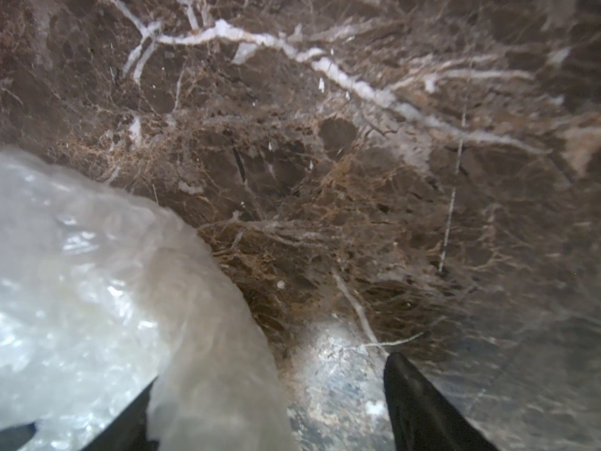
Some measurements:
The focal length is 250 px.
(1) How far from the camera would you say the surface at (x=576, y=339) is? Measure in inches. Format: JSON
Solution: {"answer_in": 3.8}
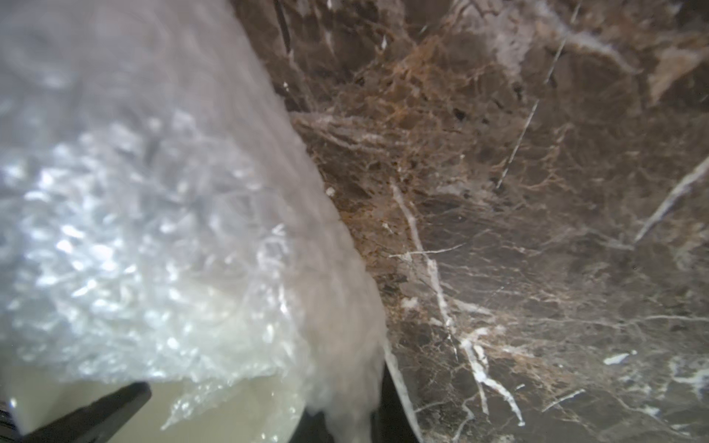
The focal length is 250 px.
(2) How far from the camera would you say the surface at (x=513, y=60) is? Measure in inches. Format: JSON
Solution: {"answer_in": 3.4}
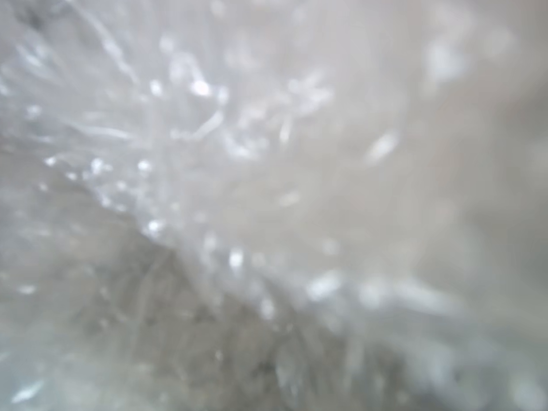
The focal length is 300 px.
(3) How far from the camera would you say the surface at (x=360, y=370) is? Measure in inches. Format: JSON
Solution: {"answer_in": 3.2}
